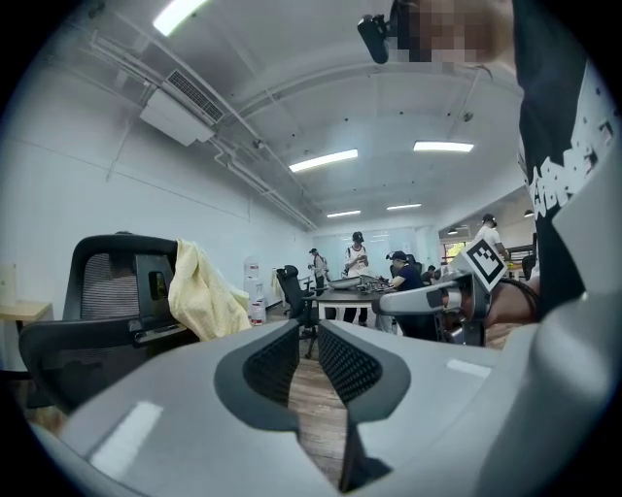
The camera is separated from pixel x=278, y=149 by 2.90 meters.
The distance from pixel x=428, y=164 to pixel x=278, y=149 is 4.09 meters.
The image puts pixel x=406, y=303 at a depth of 0.16 meters.
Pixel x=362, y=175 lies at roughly 4.07 meters from the camera.
